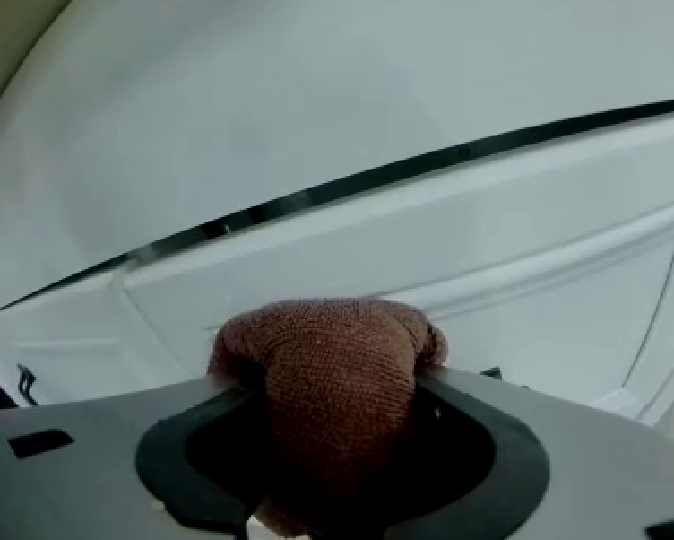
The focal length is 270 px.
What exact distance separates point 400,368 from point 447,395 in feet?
0.053

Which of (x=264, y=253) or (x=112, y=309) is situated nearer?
(x=264, y=253)

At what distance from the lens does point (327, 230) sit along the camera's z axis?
7.9cm

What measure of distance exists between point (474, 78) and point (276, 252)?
0.247 feet

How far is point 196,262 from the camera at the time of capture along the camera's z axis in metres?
0.090

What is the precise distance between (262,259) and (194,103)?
2.04 inches

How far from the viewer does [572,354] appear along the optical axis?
0.356 ft

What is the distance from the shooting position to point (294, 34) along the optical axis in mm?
53

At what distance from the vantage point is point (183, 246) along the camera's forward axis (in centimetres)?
9.3

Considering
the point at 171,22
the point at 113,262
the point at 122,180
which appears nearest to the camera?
the point at 171,22

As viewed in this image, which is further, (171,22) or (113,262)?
(113,262)

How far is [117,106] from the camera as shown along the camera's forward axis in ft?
0.211

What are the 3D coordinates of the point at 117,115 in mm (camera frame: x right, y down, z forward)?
(-73, -48, 66)

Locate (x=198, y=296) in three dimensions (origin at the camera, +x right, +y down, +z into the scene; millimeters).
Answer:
(-52, 11, 96)

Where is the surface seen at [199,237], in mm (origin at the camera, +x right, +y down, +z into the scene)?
(-49, -11, 91)

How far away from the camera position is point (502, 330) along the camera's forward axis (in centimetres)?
10.0

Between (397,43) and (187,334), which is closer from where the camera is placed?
(397,43)

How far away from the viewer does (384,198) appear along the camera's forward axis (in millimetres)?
75

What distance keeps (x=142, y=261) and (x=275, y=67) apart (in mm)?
91

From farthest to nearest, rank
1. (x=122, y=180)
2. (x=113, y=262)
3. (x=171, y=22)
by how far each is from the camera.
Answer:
1. (x=113, y=262)
2. (x=122, y=180)
3. (x=171, y=22)

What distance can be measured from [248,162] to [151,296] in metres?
0.072

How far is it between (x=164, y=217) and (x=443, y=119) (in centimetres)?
9.5

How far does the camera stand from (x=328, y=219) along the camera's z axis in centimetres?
7.9
